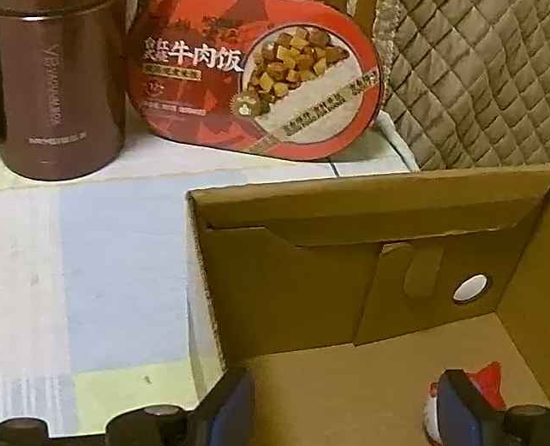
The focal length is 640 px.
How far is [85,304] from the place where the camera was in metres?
0.396

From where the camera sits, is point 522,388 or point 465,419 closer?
point 465,419

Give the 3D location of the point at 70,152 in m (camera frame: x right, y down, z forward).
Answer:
(-0.156, -0.053, 0.469)

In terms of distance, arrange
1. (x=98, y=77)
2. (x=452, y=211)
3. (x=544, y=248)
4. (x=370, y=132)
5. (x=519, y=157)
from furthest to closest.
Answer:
(x=519, y=157) > (x=370, y=132) > (x=98, y=77) > (x=544, y=248) > (x=452, y=211)

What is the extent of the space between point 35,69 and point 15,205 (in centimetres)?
10.2

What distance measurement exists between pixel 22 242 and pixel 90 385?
0.431ft

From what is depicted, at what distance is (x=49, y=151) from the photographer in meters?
0.463

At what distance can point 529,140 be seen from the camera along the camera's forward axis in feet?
2.325

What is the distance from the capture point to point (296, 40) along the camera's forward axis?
0.481m

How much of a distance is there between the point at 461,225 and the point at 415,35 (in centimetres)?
30.8

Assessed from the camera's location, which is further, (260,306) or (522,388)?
(522,388)

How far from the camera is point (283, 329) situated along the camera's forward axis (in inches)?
14.33

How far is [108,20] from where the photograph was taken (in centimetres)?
43.2

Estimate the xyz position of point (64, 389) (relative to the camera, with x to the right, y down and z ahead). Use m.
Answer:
(-0.123, 0.094, 0.348)

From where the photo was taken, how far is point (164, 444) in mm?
102

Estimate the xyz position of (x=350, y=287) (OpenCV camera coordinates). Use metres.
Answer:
(0.041, 0.035, 0.351)

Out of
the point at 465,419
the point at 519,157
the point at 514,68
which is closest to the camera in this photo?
the point at 465,419

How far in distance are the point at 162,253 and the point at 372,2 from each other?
30.2 cm

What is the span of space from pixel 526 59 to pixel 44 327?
0.547m

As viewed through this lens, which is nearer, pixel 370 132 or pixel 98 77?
pixel 98 77

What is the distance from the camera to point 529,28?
62.0cm

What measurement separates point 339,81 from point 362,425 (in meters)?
0.266

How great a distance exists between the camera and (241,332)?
1.167ft
